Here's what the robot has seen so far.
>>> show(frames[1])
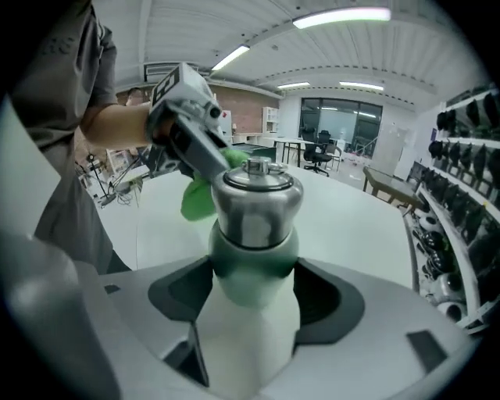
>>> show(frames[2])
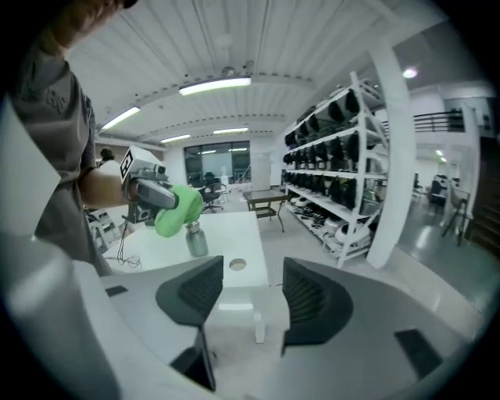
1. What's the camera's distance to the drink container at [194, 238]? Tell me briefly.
Approximately 0.38 m.
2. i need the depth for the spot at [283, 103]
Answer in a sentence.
The depth is 2.67 m.
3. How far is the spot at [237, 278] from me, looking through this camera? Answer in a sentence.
That's 0.31 m.
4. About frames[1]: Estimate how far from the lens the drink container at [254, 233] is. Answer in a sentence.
Its depth is about 0.06 m.
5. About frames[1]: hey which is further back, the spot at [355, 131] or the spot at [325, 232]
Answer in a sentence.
It's the spot at [355, 131].
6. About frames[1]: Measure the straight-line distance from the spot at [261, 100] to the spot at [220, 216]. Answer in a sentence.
They're about 5.80 m apart.
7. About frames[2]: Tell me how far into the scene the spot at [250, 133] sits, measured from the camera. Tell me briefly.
Roughly 4.94 m from the viewpoint.
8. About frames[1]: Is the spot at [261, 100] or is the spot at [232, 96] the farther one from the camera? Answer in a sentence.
The spot at [261, 100] is further.
